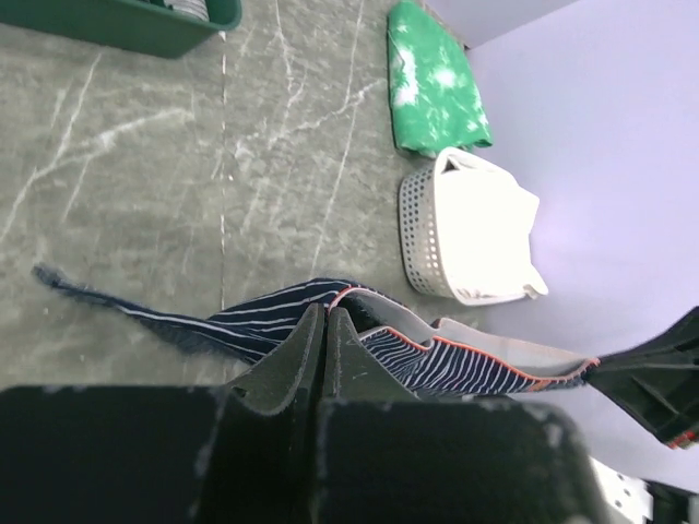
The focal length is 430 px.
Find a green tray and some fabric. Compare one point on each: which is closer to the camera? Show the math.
Green tray: at (137, 26), depth ≈ 33.5 cm
Fabric: at (435, 97), depth ≈ 74.4 cm
Comparison: 33.5 < 74.4
Closer to the camera: green tray
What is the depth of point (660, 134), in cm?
72.6
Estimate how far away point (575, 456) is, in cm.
3.1
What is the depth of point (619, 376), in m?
0.32
